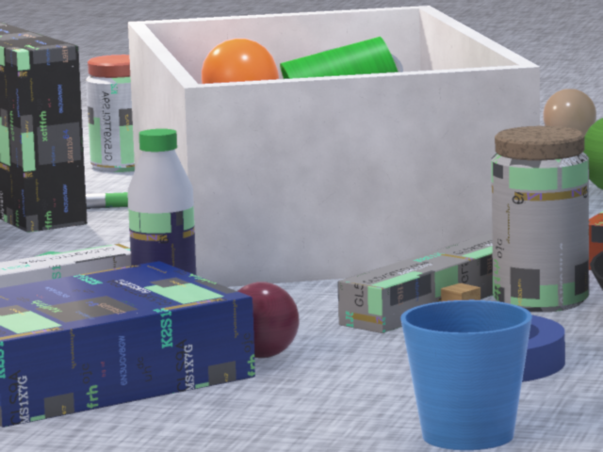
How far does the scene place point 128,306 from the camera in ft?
5.860

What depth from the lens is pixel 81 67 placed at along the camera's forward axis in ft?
10.649

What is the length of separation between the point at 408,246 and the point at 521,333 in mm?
485

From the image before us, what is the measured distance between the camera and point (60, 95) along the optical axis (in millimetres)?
2295

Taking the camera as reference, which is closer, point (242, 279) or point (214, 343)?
point (214, 343)

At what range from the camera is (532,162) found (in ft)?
6.379

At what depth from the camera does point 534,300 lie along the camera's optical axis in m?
1.965

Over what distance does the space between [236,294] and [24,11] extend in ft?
6.708

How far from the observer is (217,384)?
5.909 feet

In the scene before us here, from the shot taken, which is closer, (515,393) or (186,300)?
(515,393)

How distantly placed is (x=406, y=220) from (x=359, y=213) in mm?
41

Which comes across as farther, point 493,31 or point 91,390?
point 493,31

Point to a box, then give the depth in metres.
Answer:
(413,284), 1.945 metres

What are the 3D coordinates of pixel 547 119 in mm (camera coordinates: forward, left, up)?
(2634, -260, 113)

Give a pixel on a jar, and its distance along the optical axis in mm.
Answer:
(110, 114), 2548 mm

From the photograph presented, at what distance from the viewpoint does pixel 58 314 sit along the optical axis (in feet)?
5.802

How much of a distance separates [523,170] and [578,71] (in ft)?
3.862

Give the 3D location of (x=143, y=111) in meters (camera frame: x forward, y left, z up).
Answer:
(2.344, 0.148, 0.107)

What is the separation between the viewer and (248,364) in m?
1.812
